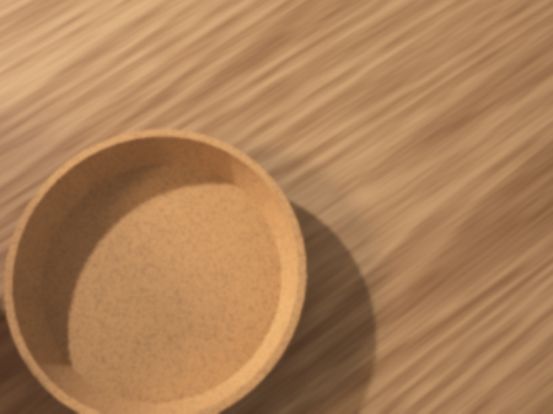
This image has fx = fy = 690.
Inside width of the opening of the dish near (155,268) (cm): 10
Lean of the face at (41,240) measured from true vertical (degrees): 24
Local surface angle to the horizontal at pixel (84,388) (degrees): 67
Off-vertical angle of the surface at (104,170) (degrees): 24
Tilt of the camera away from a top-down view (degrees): 16
